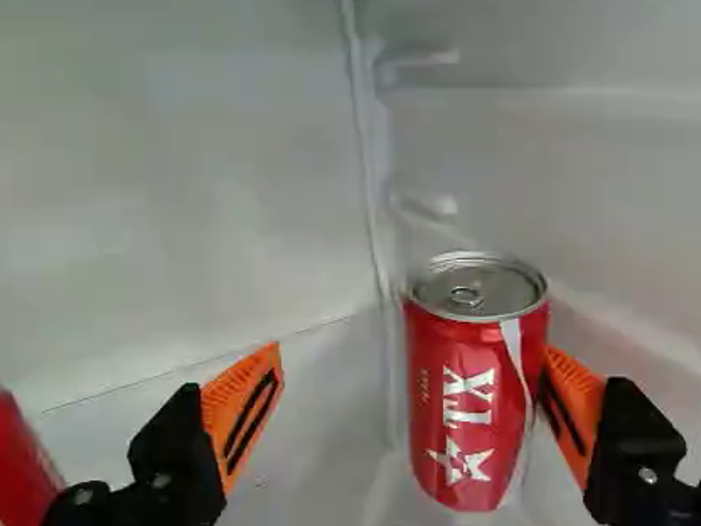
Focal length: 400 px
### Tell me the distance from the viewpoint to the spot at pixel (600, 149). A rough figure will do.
About 14 cm

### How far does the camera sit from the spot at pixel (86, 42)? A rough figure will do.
About 24 cm

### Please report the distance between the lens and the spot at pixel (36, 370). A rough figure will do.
About 28 cm

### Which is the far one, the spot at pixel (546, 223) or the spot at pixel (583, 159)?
The spot at pixel (546, 223)

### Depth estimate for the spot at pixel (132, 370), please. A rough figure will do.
About 30 cm

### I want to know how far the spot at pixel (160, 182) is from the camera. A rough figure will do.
About 28 cm

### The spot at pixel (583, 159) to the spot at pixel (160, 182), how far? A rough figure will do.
About 25 cm

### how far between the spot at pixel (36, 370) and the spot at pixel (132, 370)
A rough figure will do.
About 5 cm

